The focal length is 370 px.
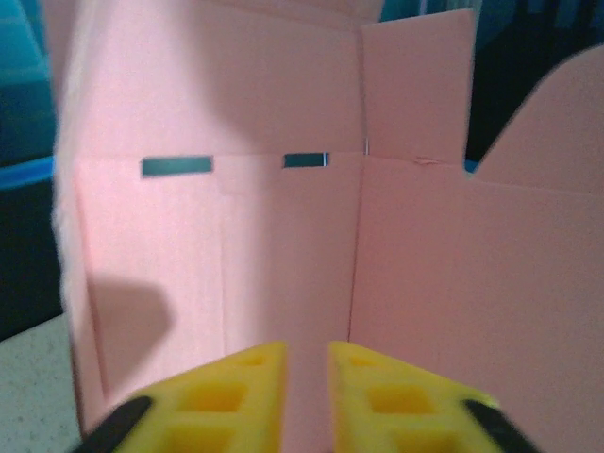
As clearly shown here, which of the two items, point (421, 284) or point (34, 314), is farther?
point (34, 314)

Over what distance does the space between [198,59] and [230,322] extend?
0.079 m

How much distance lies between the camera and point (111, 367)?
9.5cm

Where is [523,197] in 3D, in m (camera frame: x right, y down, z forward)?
(0.065, -0.008, 0.107)

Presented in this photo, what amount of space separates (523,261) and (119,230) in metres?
0.114

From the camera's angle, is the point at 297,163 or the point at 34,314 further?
the point at 34,314

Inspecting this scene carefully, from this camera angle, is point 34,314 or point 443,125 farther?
point 34,314

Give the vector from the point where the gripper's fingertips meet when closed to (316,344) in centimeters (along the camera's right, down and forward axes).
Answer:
(0.5, 1.5, 5.7)

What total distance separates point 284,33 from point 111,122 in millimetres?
56

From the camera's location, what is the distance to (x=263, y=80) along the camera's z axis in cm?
10.6

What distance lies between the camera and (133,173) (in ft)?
0.291

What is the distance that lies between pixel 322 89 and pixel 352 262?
0.227 feet

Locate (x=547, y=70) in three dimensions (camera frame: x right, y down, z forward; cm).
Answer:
(36.3, -23.0, 53.7)

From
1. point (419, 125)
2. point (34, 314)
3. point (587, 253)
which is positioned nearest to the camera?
point (587, 253)

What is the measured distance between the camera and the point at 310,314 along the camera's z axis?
0.472 ft

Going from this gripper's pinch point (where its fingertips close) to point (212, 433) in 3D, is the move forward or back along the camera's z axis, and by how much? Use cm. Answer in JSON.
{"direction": "back", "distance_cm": 3.4}

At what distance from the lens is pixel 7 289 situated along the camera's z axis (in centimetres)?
34.4

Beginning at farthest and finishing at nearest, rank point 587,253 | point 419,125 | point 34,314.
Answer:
point 34,314, point 419,125, point 587,253

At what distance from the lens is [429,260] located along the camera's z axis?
0.432 ft

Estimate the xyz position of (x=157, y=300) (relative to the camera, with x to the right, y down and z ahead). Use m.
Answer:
(-0.040, 0.021, 0.101)

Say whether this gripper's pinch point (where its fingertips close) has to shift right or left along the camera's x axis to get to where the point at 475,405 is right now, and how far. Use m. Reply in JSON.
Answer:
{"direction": "right", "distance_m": 0.028}

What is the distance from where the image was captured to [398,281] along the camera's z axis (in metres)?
0.142

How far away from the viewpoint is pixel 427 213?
129mm

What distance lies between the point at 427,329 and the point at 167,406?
4.03 inches

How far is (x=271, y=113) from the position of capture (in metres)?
0.111

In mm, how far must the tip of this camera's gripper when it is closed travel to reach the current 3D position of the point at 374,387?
26
